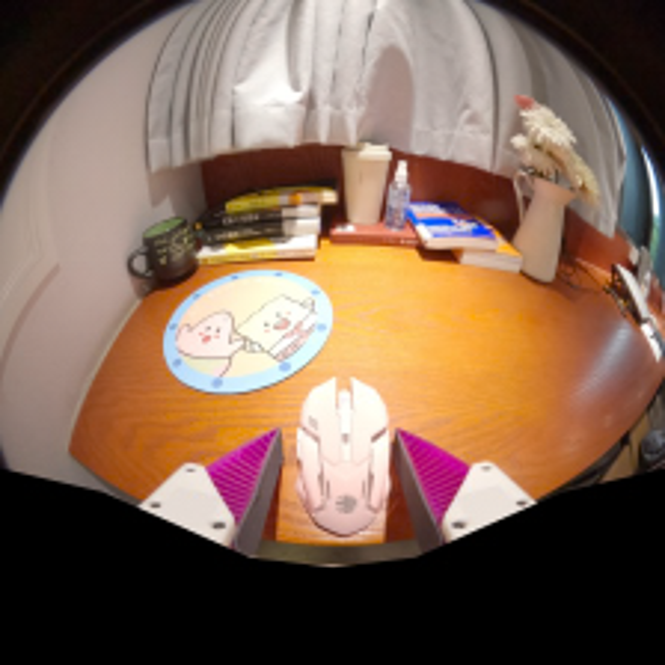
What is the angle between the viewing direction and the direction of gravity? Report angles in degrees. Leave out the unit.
46
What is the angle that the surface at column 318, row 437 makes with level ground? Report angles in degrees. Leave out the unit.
25
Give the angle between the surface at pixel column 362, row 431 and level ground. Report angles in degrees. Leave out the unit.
12
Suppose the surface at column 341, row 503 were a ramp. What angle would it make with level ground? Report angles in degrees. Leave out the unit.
31
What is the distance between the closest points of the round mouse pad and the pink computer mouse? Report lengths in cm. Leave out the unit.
4
